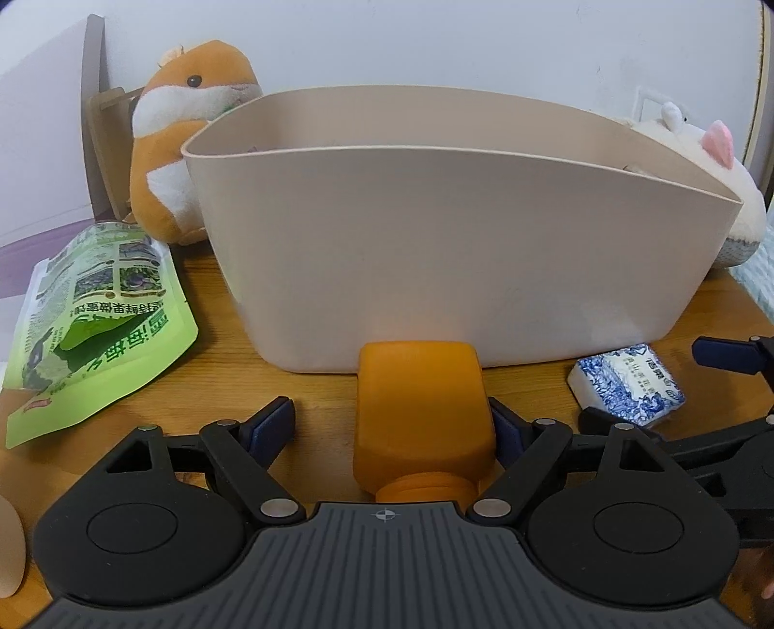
Compared with the orange bottle at (x=423, y=416), does the green pouch need the focus ring turned more toward infinity?
=> yes
Measured horizontally, which is nearer the right border of the photo: the orange bottle at (x=423, y=416) or the green pouch?
=> the orange bottle
Hauling the orange bottle at (x=423, y=416) over to the green pouch, which side of the orange bottle at (x=423, y=416) is the trailing side, right or left?
=> right
